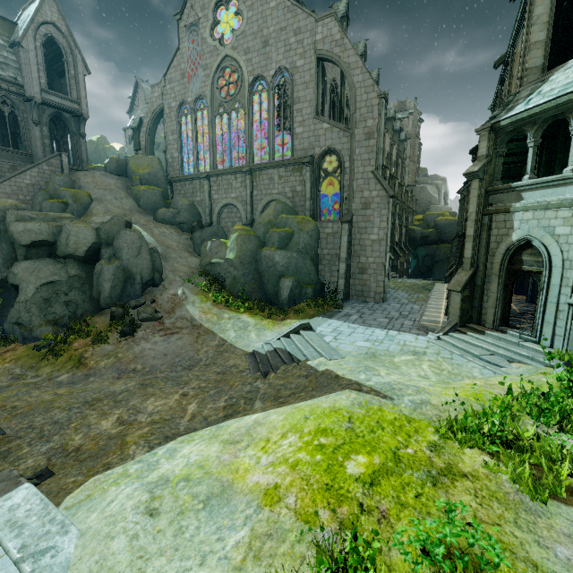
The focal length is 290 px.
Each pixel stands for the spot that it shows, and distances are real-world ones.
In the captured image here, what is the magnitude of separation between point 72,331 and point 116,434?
33.3 feet

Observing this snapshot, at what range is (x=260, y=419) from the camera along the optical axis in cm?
726

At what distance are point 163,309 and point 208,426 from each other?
10.6m

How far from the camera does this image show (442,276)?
157 feet

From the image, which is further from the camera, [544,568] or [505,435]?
[505,435]

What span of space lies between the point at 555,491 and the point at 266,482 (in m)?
4.13

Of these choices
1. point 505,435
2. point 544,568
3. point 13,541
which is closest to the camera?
point 544,568

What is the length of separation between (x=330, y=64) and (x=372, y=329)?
2265 cm

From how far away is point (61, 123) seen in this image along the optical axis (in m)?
29.2

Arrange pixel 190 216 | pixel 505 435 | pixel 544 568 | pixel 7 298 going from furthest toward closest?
pixel 190 216, pixel 7 298, pixel 505 435, pixel 544 568

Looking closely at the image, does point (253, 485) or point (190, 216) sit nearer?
point (253, 485)

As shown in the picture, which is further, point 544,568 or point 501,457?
point 501,457

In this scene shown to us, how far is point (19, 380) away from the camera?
12727mm

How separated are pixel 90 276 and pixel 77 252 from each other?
5.13ft

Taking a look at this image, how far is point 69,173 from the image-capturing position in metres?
25.4

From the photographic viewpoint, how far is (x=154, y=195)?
26.4 meters

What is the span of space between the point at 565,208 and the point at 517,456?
31.0ft

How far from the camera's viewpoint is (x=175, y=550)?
13.4ft

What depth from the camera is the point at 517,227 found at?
445 inches

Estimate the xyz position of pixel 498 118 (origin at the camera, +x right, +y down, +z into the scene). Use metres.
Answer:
(8.78, -6.96, 11.88)

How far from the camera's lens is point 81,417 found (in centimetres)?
901

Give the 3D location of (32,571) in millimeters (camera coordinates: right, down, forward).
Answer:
(-3585, 4028, 4047)

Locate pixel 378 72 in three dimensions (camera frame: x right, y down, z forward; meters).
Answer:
(11.20, -26.06, 34.97)
